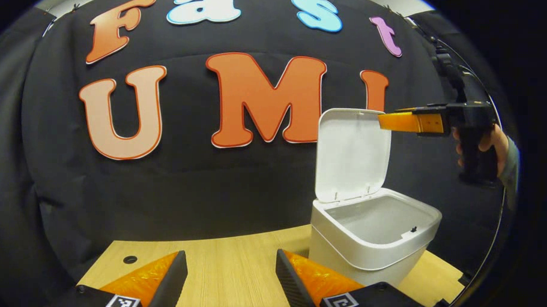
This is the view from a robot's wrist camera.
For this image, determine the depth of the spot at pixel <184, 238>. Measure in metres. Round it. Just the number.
0.56
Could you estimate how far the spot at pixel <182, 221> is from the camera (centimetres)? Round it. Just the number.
55
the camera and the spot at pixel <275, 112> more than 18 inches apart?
Yep
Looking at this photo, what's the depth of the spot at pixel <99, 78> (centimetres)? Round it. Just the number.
35
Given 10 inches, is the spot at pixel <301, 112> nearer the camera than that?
Nope
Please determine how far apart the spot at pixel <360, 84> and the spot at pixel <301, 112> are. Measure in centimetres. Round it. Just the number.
31
